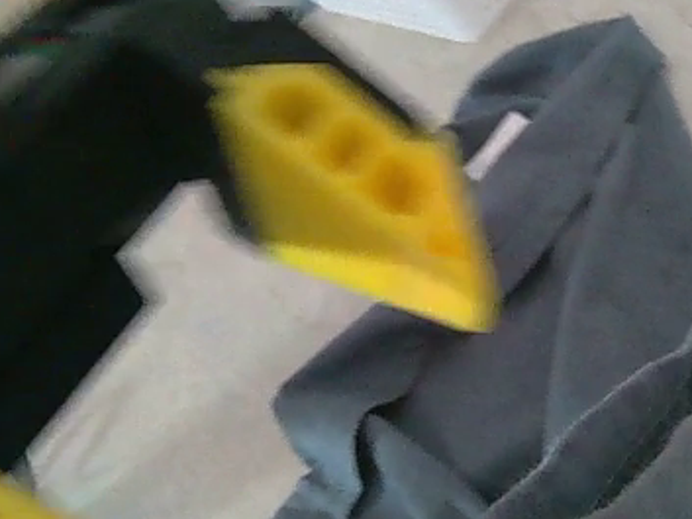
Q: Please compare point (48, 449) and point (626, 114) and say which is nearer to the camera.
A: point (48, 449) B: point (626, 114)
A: B
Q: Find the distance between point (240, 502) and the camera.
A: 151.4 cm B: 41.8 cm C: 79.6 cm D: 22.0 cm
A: B
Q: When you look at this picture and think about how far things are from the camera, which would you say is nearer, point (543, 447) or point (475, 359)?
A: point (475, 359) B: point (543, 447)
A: B
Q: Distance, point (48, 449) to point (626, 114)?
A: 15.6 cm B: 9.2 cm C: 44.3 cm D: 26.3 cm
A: C
